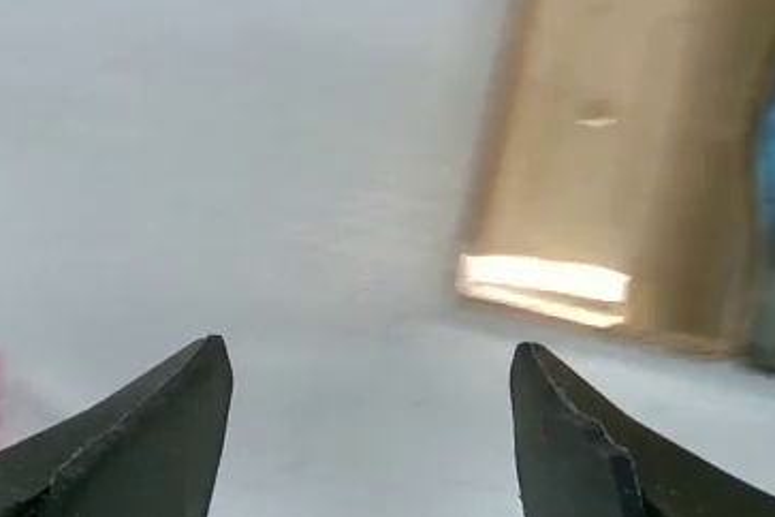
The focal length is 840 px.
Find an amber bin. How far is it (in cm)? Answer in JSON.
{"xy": [639, 65], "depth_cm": 30.0}
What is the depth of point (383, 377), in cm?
29.4
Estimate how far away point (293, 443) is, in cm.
29.3
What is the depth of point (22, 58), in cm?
29.8
